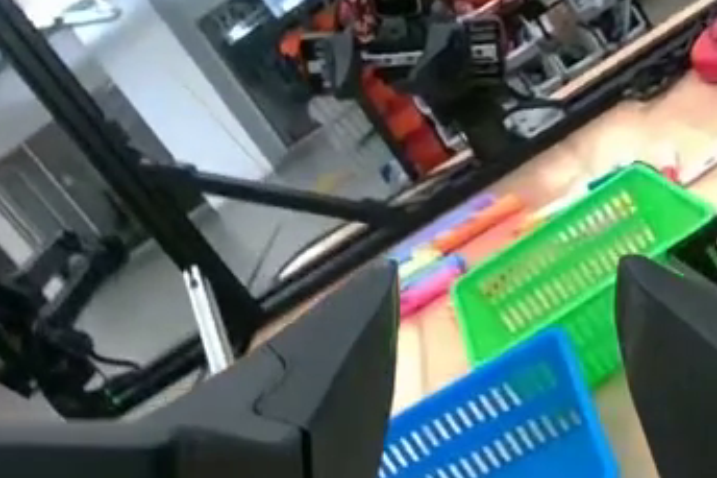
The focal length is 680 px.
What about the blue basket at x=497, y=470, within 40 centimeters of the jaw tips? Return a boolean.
True
